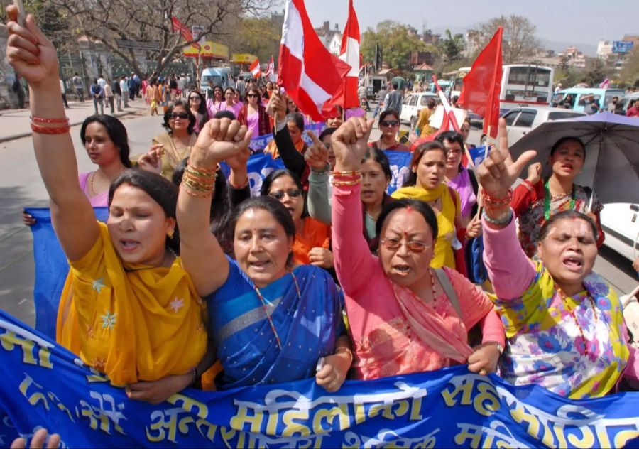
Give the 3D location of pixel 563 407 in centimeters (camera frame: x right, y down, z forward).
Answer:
(90, 67, 166)

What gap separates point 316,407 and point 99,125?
2.28 metres

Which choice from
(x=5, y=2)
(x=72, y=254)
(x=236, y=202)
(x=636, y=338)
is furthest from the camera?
(x=5, y=2)

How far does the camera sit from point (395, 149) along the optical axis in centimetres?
508

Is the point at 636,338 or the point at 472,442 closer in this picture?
the point at 472,442

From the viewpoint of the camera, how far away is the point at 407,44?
2916 inches

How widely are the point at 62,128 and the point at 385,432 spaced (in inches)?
60.7

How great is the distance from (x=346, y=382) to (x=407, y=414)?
0.88 ft

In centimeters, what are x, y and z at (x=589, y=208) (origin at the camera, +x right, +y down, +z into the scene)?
(172, -10, 288)

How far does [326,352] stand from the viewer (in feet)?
5.65

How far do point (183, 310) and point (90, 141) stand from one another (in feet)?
6.09

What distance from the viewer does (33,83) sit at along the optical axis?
4.42 feet

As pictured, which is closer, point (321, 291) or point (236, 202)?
point (321, 291)

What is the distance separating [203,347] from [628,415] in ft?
5.19

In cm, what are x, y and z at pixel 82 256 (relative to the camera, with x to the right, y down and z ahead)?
(-78, 11, 149)

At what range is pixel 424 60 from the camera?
79.6 meters

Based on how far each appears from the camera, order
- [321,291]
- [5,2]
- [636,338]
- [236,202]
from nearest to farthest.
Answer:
[321,291] < [636,338] < [236,202] < [5,2]

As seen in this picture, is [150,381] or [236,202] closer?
[150,381]

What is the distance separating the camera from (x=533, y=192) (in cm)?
282

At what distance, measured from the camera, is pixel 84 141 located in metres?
2.95

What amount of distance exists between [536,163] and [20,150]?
11.3 m

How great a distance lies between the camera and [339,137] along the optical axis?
61.6 inches

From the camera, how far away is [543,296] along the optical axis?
1738mm
